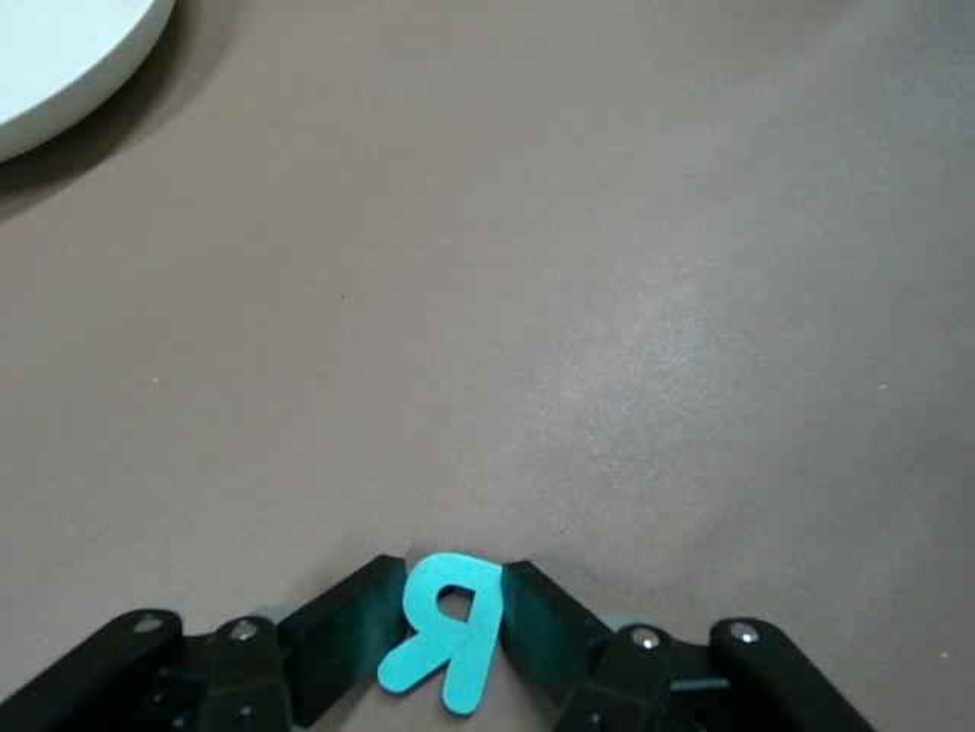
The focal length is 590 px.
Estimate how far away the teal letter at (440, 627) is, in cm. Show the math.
Real size ≈ 2.3 cm
Endpoints: (405, 616), (495, 645)
Apparent size = √((495 - 405)² + (645 - 616)²) = 95 px
Distance = focal length · real size / apparent size = 590 · 2.3 / 95 = 14.3 cm
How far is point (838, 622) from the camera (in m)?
0.145
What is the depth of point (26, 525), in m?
0.161
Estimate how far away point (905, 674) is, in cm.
14.0
